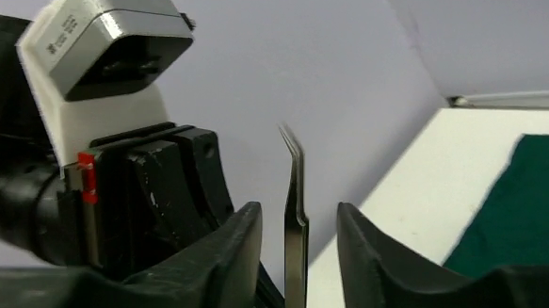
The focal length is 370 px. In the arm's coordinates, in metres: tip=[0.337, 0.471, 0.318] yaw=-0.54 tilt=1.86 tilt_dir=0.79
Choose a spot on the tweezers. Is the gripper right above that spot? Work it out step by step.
Tweezers: pixel (295, 272)
Going straight down, the gripper lands at: (292, 204)
Gap right in the picture ~ -0.017 m
Gap up in the picture ~ -0.009 m
Picture right, in the arm's axes = (cos(yaw), sin(yaw)) = (cos(-0.54), sin(-0.54)) = (0.858, -0.514)
Picture up, in the arm's axes = (-sin(yaw), cos(yaw)) = (0.514, 0.858)
Move = gap right * picture right + gap up * picture up = -0.017 * (0.858, -0.514) + (-0.009) * (0.514, 0.858) = (-0.019, 0.001) m
Goal = tip + move = (0.337, 0.471) + (-0.019, 0.001) = (0.318, 0.472) m
Distance to move = sqrt((-0.019)**2 + 0.001**2) = 0.019 m
Lined up (within 0.02 m)? 0.019 < 0.02, so yes
